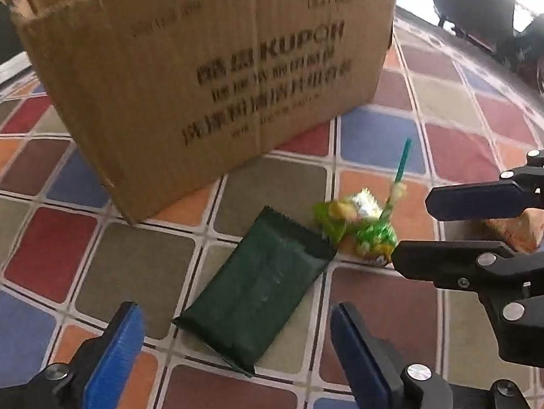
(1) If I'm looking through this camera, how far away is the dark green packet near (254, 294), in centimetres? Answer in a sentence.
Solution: The camera sees the dark green packet near (254, 294) at a depth of 17.1 centimetres.
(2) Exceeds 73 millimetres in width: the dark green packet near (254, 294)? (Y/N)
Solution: N
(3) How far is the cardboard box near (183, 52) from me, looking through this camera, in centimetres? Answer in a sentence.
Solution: From the lens, the cardboard box near (183, 52) is about 13.5 centimetres away.
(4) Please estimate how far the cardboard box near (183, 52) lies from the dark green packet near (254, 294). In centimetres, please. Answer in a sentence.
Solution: The cardboard box near (183, 52) and the dark green packet near (254, 294) are 12.5 centimetres apart.
